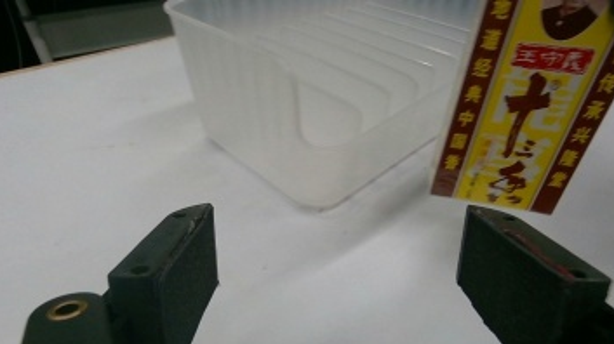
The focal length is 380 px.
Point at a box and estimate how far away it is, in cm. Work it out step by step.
Pixel: (557, 49)
Opposite edges: (463, 78), (598, 123)
Span in the image = √((598 − 463)² + (123 − 78)²) = 142 px
Actual span ≈ 5.9 cm
Distance from the camera = focal length × actual span ÷ span in the image = 380 × 5.9 ÷ 142 = 15.8 cm
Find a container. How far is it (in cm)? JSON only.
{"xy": [324, 75], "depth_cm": 34.9}
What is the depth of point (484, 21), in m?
0.147
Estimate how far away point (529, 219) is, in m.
0.232
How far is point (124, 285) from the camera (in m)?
0.066
